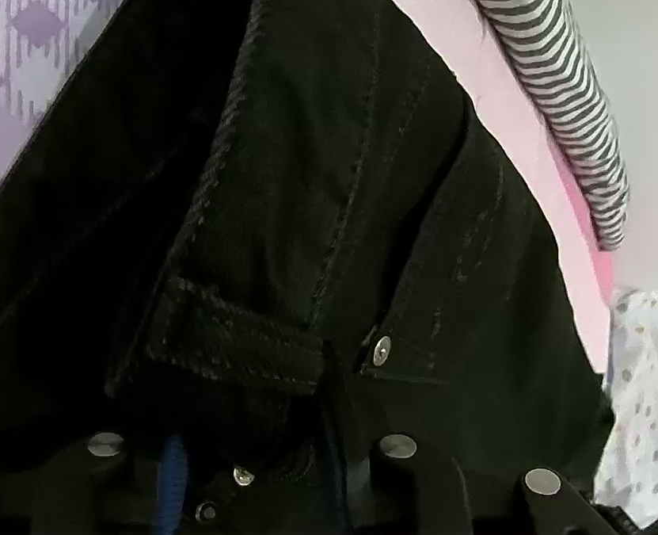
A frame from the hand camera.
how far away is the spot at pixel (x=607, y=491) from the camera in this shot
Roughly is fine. ~0.89 m.
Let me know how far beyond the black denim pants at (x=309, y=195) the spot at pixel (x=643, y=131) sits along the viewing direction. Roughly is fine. ~0.54 m.
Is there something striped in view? Yes, there is a striped fabric item at the upper right.
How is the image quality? Somewhat soft, with dark shadows
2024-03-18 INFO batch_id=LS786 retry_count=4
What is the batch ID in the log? The batch ID is LS786.
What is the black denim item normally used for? It is normally worn as clothing.
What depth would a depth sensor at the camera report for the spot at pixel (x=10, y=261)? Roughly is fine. ~0.10 m.
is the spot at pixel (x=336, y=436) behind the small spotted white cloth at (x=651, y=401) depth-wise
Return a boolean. False
